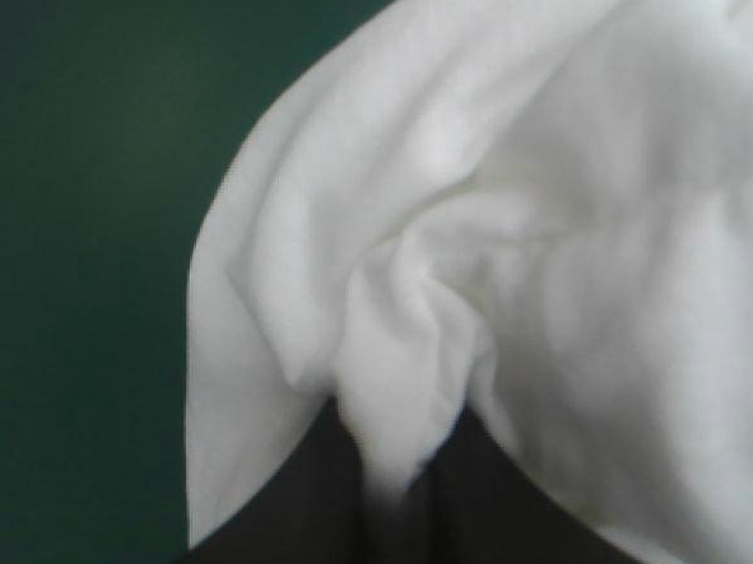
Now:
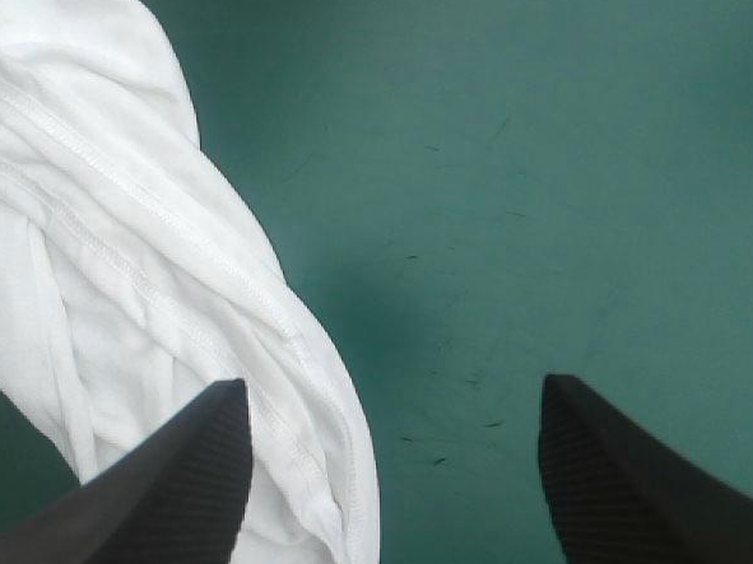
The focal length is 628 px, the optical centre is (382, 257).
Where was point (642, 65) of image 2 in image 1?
out of view
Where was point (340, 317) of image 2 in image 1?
out of view
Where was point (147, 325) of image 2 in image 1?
out of view
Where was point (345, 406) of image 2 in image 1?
out of view
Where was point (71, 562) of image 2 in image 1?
on the gripper
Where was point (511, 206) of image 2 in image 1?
out of view
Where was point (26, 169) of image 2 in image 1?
out of view
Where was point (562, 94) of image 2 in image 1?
out of view
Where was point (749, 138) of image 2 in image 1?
out of view
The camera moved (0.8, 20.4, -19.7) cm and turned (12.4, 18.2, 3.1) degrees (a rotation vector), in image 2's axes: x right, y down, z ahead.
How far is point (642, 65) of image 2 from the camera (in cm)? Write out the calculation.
In image 1: out of view, so can't triangulate
Depth: about 32.6 cm
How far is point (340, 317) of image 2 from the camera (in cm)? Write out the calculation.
In image 1: out of view, so can't triangulate
Depth: about 31.3 cm
